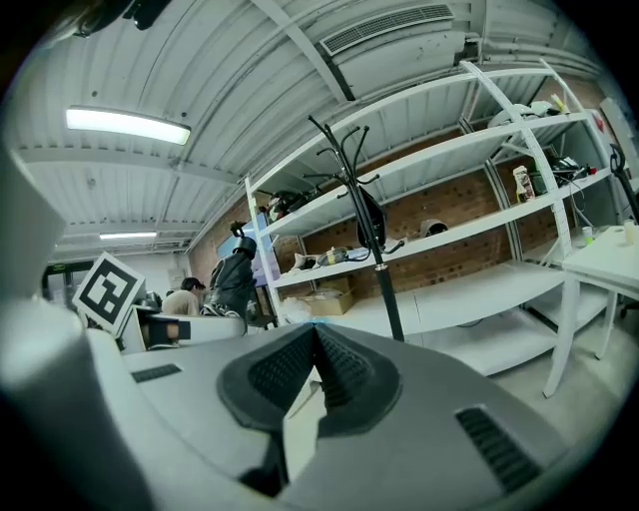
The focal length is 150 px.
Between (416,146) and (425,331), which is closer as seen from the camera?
(425,331)

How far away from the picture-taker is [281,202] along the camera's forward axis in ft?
3.22

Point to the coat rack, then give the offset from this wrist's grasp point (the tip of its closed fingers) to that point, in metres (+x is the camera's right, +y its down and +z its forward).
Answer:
(377,254), offset (0.253, -0.044, 0.496)

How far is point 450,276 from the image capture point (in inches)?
41.40

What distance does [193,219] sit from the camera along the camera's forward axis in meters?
2.92

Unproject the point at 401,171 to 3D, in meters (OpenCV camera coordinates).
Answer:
(0.476, -0.463, 0.741)

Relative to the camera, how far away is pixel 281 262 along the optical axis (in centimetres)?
197.2

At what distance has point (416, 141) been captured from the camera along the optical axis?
1.03m

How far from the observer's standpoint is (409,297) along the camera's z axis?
106.4 cm

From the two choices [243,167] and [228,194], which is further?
[228,194]

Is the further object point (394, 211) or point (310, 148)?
point (394, 211)

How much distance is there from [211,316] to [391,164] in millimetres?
891

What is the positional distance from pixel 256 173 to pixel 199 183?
1.07 metres

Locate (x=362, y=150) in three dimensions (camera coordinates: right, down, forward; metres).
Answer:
(0.373, -0.862, 1.109)

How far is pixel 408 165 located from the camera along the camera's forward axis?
2.053 ft

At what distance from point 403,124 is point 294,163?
0.90 meters

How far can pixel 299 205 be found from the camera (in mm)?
946

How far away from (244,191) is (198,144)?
0.98m
